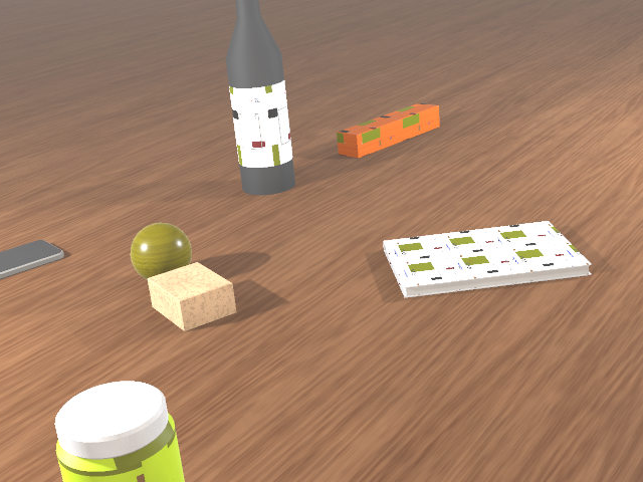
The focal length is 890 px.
The ball at 160,250 sits 94.0 centimeters from the camera.
Comparing the book at 482,259 and the jar at 118,436, the smaller distance from the camera belongs to the jar.
Along the camera's viewing axis, the box at 388,130 is 139.3 centimeters out.
Comparing how far pixel 457,38 and pixel 269,140 are from the camera, the nearer is pixel 269,140.
In this image, the depth of pixel 349,316 is roughly 86.2 centimeters.
Pixel 53,472 has a depth from the camera of 66.4 centimeters.
Looking through the camera, pixel 438,43 is about 222.2 centimeters away.
